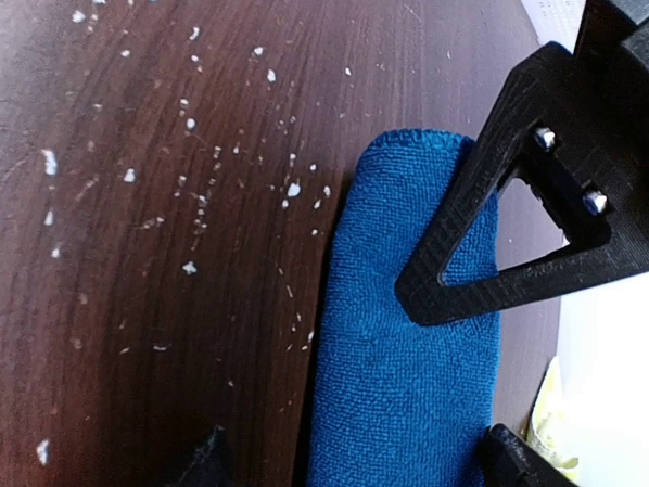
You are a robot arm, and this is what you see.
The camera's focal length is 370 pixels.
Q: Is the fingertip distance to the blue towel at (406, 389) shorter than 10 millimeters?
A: No
